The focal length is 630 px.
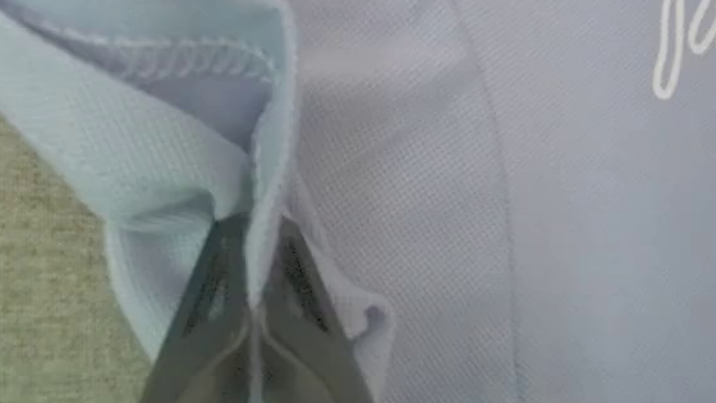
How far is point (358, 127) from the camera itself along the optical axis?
11.3 centimetres

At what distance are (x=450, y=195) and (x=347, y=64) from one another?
3.2 centimetres

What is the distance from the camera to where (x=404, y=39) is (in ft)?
0.38

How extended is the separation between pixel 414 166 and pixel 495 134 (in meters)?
0.02

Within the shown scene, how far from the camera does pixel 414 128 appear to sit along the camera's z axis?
118mm

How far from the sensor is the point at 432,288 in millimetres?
122

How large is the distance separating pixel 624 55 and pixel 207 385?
111 millimetres

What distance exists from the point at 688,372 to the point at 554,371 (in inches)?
1.40

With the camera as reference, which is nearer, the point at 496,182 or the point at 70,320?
the point at 70,320

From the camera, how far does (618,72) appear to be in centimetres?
13.7

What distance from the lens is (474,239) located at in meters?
0.13

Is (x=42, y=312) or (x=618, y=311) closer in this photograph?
(x=42, y=312)

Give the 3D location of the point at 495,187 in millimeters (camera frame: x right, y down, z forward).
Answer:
(26, -3, 127)

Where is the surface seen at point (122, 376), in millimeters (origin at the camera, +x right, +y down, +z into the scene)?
(-38, 29, 101)

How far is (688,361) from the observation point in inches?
5.90

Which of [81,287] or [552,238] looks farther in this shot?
[552,238]

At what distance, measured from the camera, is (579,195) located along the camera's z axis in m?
0.14
